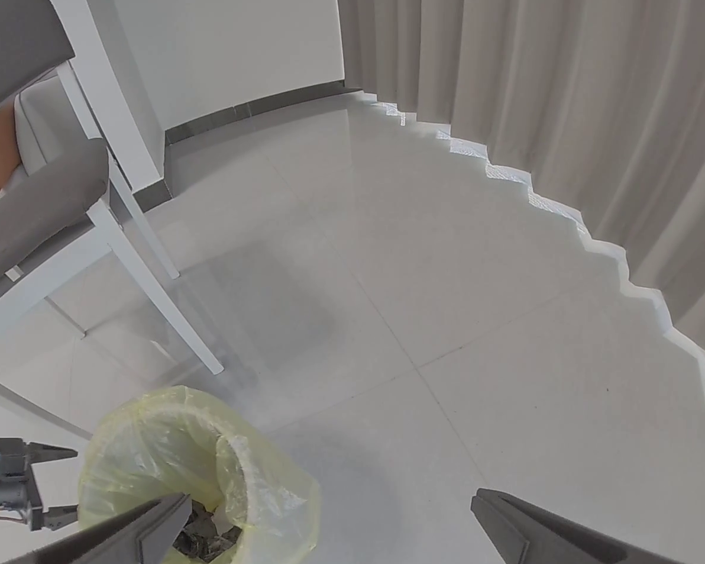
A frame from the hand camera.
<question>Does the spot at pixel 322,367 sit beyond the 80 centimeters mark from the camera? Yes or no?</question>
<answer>no</answer>
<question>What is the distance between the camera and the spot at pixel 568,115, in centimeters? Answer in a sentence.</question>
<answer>The camera is separated from the spot at pixel 568,115 by 75.4 centimeters.</answer>
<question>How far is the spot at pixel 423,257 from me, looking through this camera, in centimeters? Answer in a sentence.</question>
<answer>Along the camera's viewing axis, the spot at pixel 423,257 is 80.4 centimeters out.</answer>
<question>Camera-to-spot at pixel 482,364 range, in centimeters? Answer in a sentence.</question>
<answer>Measured from the camera, the spot at pixel 482,364 is 58.6 centimeters away.</answer>
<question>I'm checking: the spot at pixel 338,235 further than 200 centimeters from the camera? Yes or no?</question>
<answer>no</answer>
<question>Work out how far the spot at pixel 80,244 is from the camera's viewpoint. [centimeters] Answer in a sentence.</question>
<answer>The spot at pixel 80,244 has a depth from the camera of 30.2 centimeters.</answer>
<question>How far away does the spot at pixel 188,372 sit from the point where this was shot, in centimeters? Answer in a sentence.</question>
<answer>In camera coordinates, the spot at pixel 188,372 has a depth of 59.8 centimeters.</answer>
